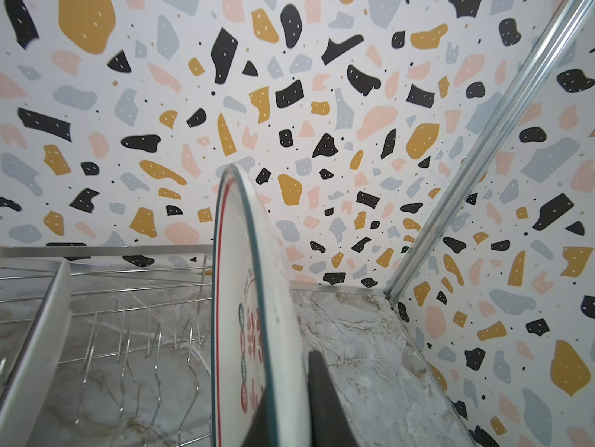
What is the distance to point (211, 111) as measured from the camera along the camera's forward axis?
0.360 metres

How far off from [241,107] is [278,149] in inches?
3.17

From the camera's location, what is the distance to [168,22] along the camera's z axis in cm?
30.1

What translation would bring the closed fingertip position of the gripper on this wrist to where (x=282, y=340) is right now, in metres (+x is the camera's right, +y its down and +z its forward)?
(-0.003, -0.022, -0.032)

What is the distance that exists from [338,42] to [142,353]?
0.477 metres

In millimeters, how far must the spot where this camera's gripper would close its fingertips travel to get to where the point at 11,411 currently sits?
170

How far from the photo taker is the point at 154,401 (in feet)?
0.972

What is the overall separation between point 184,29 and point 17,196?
32.6 centimetres

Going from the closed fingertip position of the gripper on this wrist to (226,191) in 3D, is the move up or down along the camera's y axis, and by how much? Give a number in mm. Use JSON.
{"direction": "up", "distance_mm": 67}

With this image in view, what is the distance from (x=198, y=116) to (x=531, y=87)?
540 mm

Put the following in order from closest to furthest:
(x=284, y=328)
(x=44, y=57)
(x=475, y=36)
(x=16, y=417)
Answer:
1. (x=284, y=328)
2. (x=16, y=417)
3. (x=44, y=57)
4. (x=475, y=36)

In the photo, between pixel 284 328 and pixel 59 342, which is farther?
pixel 59 342

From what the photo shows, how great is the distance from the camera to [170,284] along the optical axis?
438mm

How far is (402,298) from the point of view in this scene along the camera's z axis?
62.6 centimetres

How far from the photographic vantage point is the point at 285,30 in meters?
0.329

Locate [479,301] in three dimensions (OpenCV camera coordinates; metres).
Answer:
(0.341, 0.136, 0.464)

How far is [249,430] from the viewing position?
0.206 ft

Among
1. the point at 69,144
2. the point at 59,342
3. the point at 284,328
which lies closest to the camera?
the point at 284,328

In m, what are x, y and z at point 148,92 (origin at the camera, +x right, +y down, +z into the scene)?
(-0.199, -0.162, 0.332)

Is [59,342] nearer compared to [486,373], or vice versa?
[59,342]

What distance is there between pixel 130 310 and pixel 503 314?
605mm

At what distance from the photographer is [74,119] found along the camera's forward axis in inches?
12.98

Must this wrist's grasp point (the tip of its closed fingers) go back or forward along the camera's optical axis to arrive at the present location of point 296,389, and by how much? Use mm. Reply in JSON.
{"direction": "back", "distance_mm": 35}

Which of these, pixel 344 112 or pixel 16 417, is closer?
pixel 16 417

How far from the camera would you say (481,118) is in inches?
17.97

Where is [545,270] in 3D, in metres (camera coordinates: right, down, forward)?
(0.387, 0.069, 0.387)

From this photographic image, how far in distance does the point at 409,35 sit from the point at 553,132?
27.9 cm
